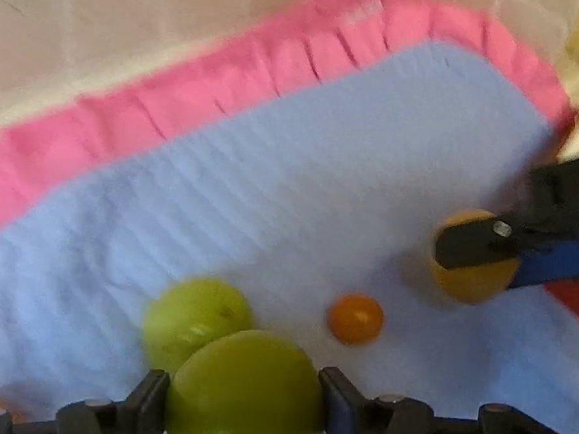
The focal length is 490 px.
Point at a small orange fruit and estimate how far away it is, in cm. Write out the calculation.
Pixel: (356, 319)
Endpoints: (326, 319), (384, 319)
Span in pixels = 384 − 326 = 58 px
Real span ≈ 2.8 cm
Distance from the camera = focal length × real span ÷ span in pixels = 490 × 2.8 ÷ 58 = 23.7 cm
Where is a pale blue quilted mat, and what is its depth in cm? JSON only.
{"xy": [305, 173], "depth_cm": 30.0}
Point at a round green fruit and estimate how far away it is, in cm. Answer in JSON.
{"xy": [245, 408], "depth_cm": 12.4}
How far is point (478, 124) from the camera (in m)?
0.363
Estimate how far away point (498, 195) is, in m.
0.315
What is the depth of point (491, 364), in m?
0.229
